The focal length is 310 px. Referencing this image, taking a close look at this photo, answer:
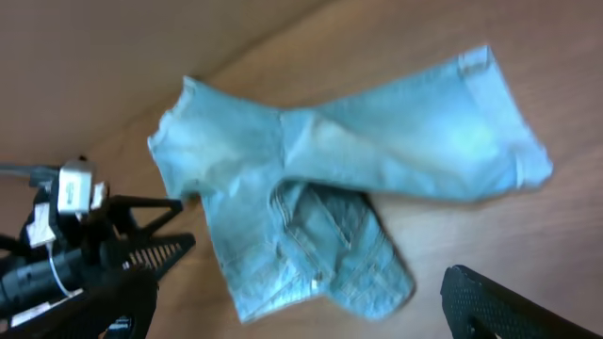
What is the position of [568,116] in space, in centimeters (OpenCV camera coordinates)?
(30.6, -5.9, 34.3)

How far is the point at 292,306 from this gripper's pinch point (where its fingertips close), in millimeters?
396

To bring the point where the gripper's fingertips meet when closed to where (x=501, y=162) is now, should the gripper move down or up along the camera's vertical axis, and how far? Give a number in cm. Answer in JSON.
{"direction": "up", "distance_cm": 4.2}

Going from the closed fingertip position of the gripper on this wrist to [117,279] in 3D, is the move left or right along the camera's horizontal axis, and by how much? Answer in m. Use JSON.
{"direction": "left", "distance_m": 0.047}

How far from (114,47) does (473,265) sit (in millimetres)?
650

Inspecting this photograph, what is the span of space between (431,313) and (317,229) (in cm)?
17.7

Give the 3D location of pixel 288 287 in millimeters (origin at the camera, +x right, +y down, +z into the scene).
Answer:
(-15, 180, 460)

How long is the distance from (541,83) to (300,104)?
331 millimetres

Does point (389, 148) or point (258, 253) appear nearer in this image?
point (389, 148)

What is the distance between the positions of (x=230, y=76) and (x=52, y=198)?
418 millimetres

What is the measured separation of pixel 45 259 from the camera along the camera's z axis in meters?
0.279

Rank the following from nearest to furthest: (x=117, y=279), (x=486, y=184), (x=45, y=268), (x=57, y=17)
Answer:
1. (x=117, y=279)
2. (x=45, y=268)
3. (x=486, y=184)
4. (x=57, y=17)

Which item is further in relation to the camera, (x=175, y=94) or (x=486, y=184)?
(x=175, y=94)

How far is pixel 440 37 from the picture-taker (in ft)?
1.422

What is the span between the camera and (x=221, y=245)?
527 millimetres

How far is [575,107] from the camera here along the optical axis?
34.1cm

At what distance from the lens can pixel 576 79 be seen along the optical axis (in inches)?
13.65

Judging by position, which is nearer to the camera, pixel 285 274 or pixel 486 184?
pixel 486 184

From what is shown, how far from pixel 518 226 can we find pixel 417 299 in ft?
0.472

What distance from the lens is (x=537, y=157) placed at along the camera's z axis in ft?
1.134

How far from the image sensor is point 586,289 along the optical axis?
12.01 inches

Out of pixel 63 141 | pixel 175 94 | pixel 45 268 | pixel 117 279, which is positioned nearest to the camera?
pixel 117 279

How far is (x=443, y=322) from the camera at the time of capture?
35.7 centimetres

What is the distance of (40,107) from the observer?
2.116 feet

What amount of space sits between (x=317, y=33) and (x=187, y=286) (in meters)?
0.516

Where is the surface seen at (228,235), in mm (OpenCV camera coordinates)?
(-120, 116, 522)

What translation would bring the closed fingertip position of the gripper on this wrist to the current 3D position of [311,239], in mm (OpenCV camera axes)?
(14, 42, 236)
